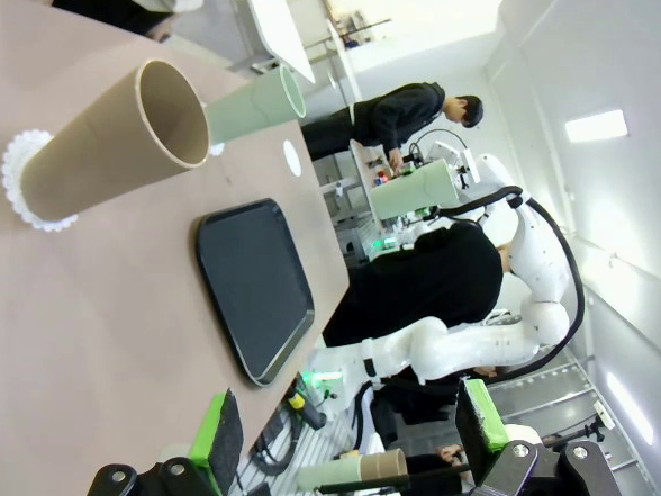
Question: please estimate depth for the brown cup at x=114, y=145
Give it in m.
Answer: Around 0.24 metres.

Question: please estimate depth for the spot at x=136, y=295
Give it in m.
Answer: Around 0.39 metres.

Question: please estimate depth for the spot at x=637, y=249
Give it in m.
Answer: Around 2.63 metres.

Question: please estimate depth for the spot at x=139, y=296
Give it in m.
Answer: Around 0.40 metres.

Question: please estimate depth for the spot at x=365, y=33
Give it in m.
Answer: Around 4.04 metres.

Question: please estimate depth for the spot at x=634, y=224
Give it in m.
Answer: Around 2.61 metres.

